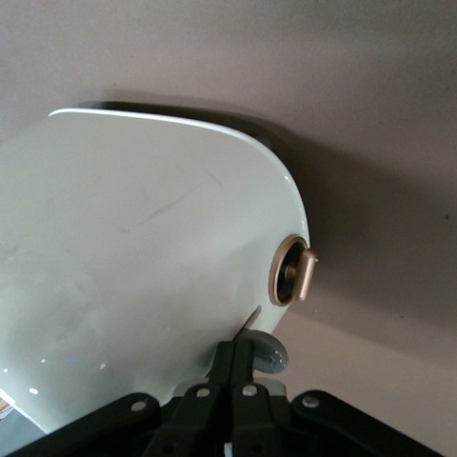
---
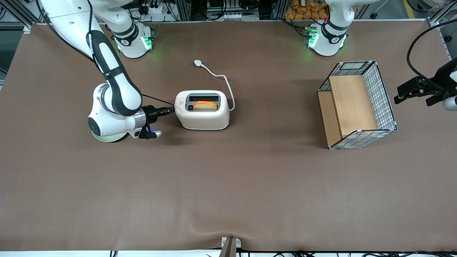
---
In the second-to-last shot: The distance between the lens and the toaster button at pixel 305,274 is 19.3 cm.
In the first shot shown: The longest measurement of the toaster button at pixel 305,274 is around 3.8 cm.
